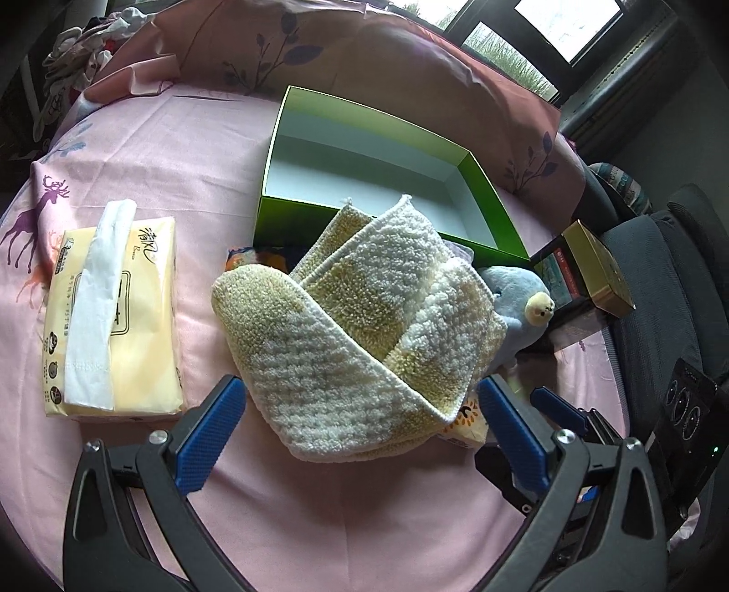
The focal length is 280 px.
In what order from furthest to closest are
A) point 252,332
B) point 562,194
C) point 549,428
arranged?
1. point 562,194
2. point 252,332
3. point 549,428

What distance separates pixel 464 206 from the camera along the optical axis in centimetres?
36.3

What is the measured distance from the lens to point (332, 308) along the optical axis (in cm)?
13.1

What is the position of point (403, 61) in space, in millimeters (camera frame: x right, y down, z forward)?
(67, -417, 358)

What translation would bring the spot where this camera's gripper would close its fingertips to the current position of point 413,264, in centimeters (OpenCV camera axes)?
(2.4, -5.1, 0.6)

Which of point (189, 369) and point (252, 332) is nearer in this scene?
point (252, 332)

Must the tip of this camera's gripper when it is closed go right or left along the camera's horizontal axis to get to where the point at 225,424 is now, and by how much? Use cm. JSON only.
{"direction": "left", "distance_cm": 5.3}

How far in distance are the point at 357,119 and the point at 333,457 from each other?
0.34 meters

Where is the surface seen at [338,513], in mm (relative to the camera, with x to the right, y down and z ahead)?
(-18, 141, 142)

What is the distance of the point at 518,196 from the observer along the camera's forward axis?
0.57 m

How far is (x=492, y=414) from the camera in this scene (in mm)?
93

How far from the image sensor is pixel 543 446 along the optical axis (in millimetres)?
61

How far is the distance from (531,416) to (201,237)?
241 mm

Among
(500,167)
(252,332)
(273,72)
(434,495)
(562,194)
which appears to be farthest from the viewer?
(562,194)

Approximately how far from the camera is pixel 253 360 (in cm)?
12.3

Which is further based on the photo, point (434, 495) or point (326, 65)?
point (326, 65)

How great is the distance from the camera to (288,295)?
0.418 ft

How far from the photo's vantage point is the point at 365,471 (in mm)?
165

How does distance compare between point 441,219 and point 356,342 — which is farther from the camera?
point 441,219

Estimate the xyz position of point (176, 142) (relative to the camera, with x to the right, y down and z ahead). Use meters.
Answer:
(-0.209, -0.172, 0.220)

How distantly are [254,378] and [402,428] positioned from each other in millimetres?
74

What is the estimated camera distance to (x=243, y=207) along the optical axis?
0.744 ft

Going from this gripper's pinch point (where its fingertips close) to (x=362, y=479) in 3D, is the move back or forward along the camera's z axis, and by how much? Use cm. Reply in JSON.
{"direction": "forward", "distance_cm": 3.0}

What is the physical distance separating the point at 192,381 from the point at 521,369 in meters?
0.32

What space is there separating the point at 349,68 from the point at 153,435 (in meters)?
0.52

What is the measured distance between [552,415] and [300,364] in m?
0.19

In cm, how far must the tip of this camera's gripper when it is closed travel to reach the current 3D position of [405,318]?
3.2
